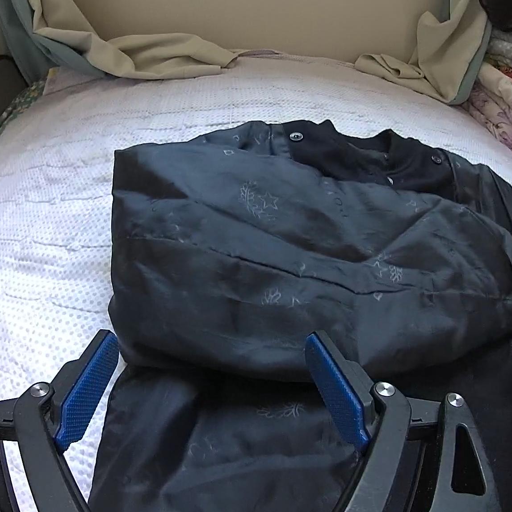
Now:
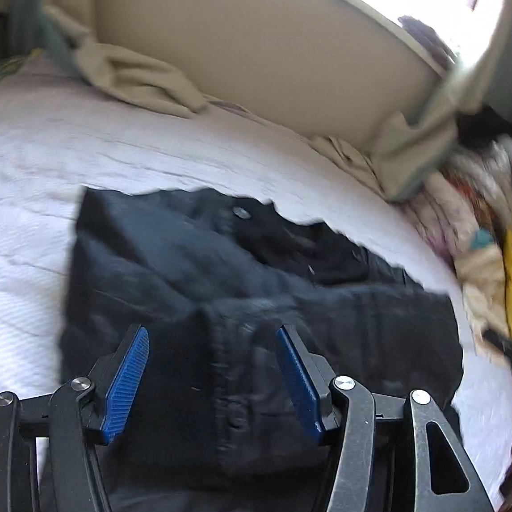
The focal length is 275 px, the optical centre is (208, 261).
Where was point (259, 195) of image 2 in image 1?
[313, 119]
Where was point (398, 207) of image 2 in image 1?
[462, 109]
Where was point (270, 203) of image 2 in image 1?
[326, 122]
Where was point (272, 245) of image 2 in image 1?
[339, 160]
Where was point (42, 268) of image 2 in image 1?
[100, 246]
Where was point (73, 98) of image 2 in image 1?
[101, 95]
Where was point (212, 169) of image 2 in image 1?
[258, 110]
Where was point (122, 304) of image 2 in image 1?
[166, 245]
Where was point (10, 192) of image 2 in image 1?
[59, 190]
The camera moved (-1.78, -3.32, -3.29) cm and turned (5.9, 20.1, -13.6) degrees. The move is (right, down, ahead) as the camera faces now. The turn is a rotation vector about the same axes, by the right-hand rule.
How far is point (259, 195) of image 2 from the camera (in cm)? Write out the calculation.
Same point in image 1: (313, 119)
Lens distortion: too large to triangulate
Depth by eye ~ 43.8 cm
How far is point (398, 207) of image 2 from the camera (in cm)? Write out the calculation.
Same point in image 1: (462, 109)
Lens distortion: too large to triangulate
Depth by eye ~ 70.5 cm
